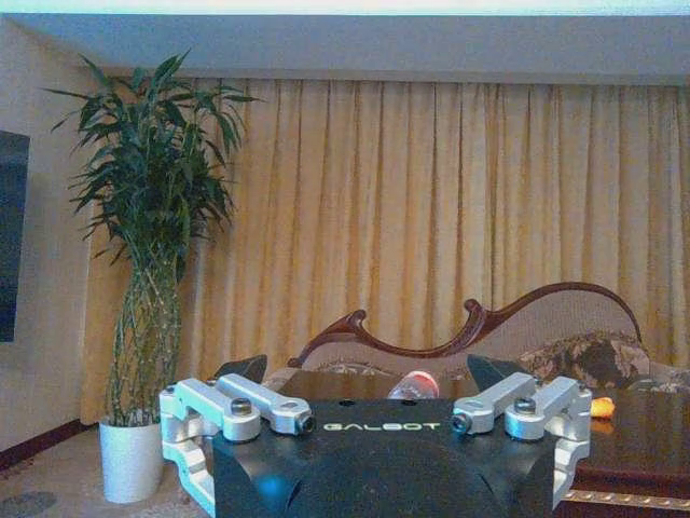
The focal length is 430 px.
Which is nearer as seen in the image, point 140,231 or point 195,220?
point 140,231

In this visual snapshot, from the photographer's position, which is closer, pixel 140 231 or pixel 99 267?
pixel 140 231

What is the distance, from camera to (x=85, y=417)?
2.71 meters

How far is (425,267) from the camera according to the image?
2672 mm

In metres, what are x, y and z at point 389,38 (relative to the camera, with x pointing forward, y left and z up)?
(2.199, -0.218, 1.175)

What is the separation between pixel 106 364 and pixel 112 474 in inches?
38.28

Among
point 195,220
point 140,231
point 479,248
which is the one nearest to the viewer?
point 140,231

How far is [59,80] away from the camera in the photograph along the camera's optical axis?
8.052ft

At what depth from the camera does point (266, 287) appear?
2743 millimetres

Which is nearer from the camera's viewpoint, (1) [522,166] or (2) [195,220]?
(2) [195,220]

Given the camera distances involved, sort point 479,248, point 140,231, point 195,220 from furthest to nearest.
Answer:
point 479,248 > point 195,220 > point 140,231

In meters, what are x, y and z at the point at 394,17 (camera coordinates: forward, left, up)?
(2.000, -0.219, 1.167)

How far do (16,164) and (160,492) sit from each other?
5.480 ft

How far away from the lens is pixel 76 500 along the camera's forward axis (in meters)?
1.92

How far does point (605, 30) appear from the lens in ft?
6.68

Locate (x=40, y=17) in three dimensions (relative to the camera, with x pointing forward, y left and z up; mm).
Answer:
(2117, 1543, 1236)

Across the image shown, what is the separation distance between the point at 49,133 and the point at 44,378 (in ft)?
4.65

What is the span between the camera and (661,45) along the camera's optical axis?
2.17 meters

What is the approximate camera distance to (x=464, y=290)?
103.04 inches

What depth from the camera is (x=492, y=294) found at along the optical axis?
265.9cm

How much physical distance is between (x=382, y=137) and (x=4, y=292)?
218.0cm

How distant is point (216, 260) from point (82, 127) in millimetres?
1032

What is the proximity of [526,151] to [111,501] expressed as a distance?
2982 millimetres
